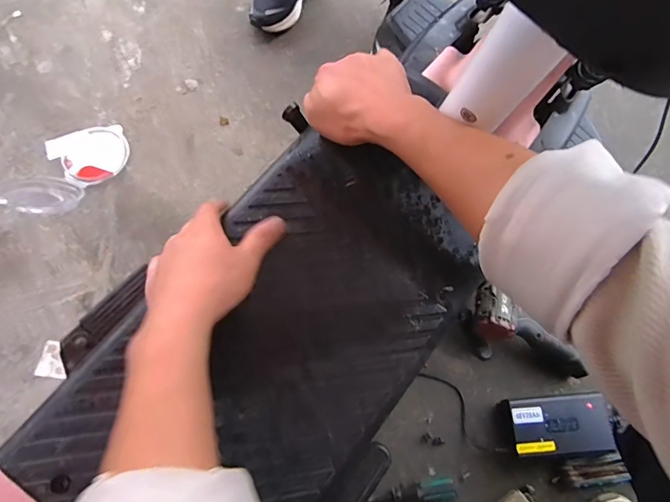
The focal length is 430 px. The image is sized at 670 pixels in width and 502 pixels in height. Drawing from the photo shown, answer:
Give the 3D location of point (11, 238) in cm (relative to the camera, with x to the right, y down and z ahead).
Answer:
(-54.8, -2.2, 79.9)

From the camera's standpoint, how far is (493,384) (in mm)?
664

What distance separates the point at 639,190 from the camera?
23.0 centimetres

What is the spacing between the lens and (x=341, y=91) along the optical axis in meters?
0.38

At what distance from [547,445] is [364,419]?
1.174 ft

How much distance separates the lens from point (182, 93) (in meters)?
0.89

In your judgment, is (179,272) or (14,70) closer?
(179,272)

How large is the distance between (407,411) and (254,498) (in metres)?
0.42

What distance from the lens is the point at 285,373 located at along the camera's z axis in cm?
39.9

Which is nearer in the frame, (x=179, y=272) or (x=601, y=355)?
(x=601, y=355)

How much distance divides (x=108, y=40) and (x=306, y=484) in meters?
0.95

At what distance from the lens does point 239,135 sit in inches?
33.29

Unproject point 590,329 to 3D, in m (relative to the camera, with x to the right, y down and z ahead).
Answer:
(0.152, 0.046, 0.245)

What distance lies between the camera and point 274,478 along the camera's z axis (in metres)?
0.39

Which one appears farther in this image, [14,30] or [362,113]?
[14,30]

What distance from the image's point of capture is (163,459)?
258 mm

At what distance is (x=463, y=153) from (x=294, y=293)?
0.20m

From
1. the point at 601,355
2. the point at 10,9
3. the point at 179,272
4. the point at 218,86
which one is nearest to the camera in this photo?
the point at 601,355

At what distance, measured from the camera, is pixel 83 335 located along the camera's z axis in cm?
45.4

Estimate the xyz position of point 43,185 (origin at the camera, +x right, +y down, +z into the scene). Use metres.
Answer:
(-0.508, -0.116, 0.817)

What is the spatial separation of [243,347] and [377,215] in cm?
17.2

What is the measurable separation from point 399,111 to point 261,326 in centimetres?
22.4

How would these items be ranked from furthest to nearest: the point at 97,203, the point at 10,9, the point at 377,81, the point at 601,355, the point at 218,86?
the point at 10,9, the point at 218,86, the point at 97,203, the point at 377,81, the point at 601,355
